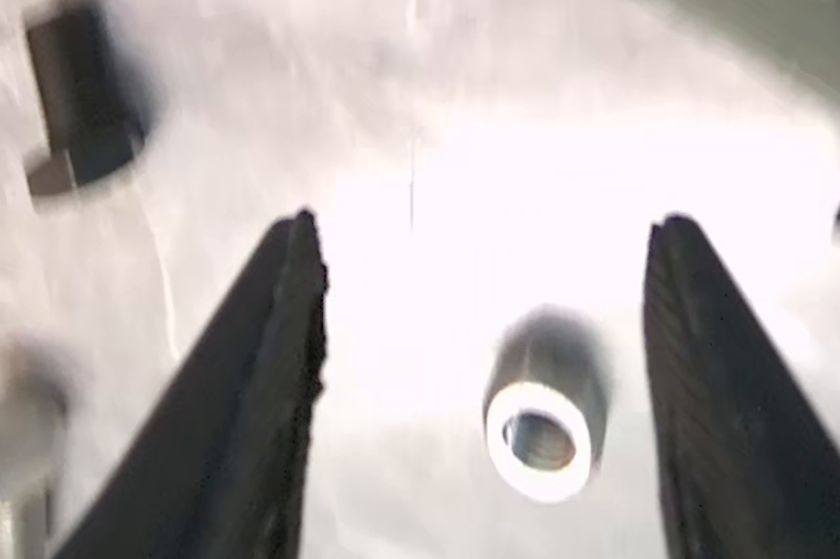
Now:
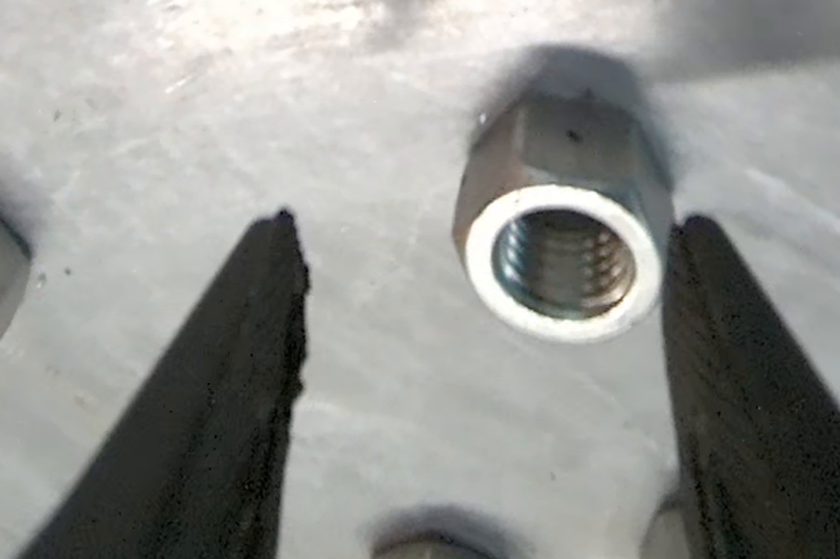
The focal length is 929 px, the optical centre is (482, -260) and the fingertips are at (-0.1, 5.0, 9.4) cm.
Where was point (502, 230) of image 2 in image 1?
[509, 420]
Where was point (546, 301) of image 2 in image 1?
[537, 466]
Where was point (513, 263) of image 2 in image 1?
[516, 443]
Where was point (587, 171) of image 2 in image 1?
[562, 385]
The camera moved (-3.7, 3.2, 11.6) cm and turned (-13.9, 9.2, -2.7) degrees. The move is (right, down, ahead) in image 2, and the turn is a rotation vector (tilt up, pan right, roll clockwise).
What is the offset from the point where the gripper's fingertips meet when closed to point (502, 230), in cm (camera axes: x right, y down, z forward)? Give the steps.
Match in image 1: (509, 420)
Lens distortion: small
Without the rotation = (509, 420) rotated by (13.9, -9.2, 2.7) degrees = (341, 123)
Parallax in x = 341 - 502 = -161 px
Pixels from centre = 341 - 482 = -141 px
Depth = (focal length * move right - pixels from centre * move ahead) / parallax = (929 * (-3.7) - (-141) * 11.6) / (-161) = (-3437.3 - (-1635.6)) / (-161) = -1801.7 / (-161) = 11.2 cm
Right of the camera ≈ 0.2 cm
Down from the camera ≈ 5.5 cm
Offset = (right, down, depth) - fingertips = (0.2, 5.5, 11.2) - (-0.1, 5.0, 9.4) = (0.3, 0.5, 1.8) cm
Between the fingers? maybe
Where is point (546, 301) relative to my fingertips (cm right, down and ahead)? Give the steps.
Match in image 1: (537, 466)
Lens distortion: small
Without the rotation = (537, 466) rotated by (13.9, -9.2, 2.7) degrees = (365, 157)
Parallax in x = 365 - 546 = -181 px
Pixels from centre = 365 - 482 = -117 px
Depth = (focal length * move right - pixels from centre * move ahead) / parallax = (929 * (-3.7) - (-117) * 11.6) / (-181) = (-3437.3 - (-1357.2)) / (-181) = -2080.1 / (-181) = 11.5 cm
Right of the camera ≈ 0.8 cm
Down from the camera ≈ 6.5 cm
Offset = (right, down, depth) - fingertips = (0.8, 6.5, 11.5) - (-0.1, 5.0, 9.4) = (0.9, 1.5, 2.1) cm
Between the fingers? no
